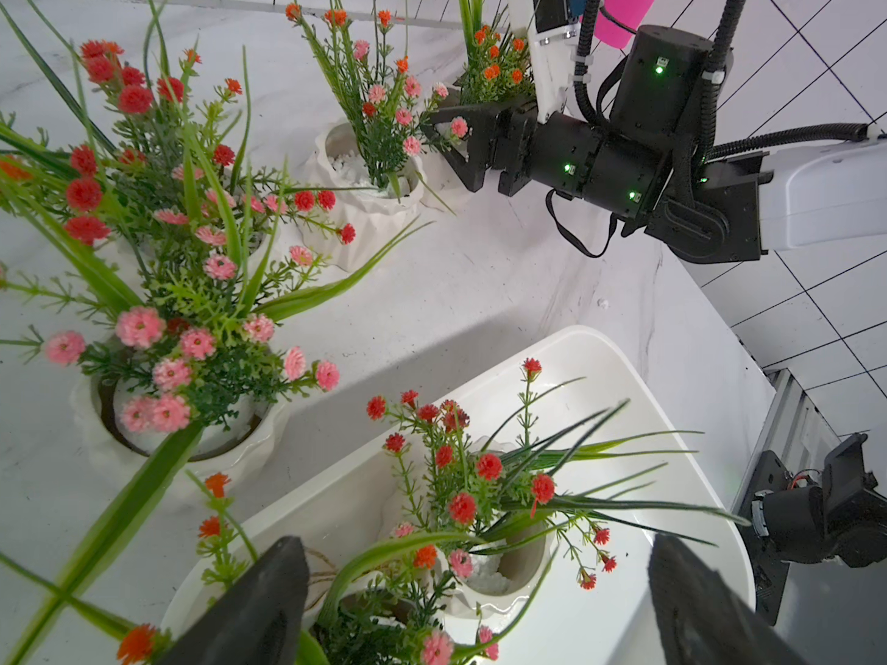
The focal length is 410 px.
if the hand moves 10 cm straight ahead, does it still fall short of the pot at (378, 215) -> Yes
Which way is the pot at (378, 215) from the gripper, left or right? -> Left
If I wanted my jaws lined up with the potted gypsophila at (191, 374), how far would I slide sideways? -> Left by 8.8 cm
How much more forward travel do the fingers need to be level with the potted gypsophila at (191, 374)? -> About 4.8 cm
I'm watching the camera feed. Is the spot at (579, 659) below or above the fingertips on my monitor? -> Below
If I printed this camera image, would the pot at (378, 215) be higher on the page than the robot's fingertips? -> Yes
